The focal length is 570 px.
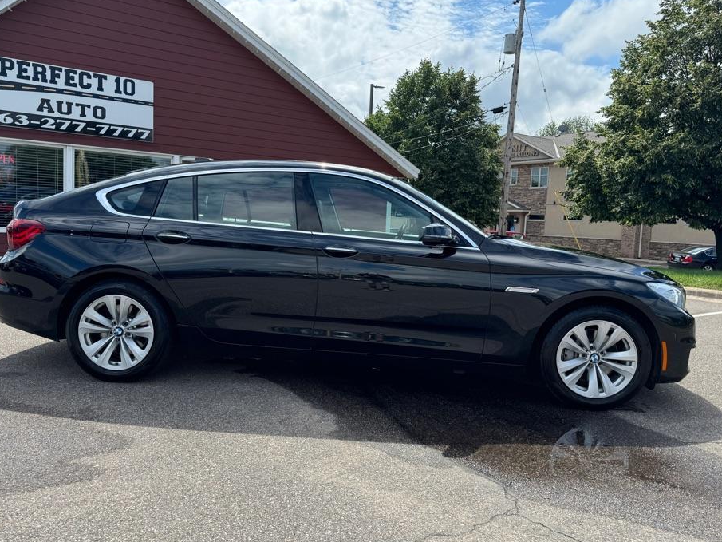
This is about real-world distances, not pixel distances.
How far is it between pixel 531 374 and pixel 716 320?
629 cm

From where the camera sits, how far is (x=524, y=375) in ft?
13.6

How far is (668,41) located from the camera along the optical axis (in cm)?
2115

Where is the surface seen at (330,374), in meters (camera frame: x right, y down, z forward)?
(-0.25, 0.85, 4.70)

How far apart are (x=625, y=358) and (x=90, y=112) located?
10478 mm

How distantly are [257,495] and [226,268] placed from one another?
1839 mm

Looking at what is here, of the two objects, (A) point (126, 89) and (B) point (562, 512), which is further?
(A) point (126, 89)

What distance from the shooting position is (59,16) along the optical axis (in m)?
10.5

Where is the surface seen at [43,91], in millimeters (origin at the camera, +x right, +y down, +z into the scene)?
(-5875, -3322, 10381)

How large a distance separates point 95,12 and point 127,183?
8.48 m

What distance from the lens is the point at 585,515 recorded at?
8.84ft

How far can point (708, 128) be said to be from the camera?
64.7ft

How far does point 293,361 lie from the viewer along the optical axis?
4728 millimetres

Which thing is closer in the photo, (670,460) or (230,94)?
(670,460)

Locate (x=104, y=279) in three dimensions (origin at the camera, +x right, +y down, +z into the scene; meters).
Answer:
(-1.91, 0.07, 4.22)

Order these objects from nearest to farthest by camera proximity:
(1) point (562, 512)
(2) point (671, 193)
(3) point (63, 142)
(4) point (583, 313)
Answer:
(1) point (562, 512) → (4) point (583, 313) → (3) point (63, 142) → (2) point (671, 193)

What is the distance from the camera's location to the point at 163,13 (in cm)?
1155

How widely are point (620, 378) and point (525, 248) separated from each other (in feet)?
3.68

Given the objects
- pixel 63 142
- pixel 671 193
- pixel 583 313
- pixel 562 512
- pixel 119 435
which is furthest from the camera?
pixel 671 193

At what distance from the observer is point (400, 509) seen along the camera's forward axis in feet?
8.71

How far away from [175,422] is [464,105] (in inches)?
1426

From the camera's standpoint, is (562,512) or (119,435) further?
(119,435)

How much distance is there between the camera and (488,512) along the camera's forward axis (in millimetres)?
2671
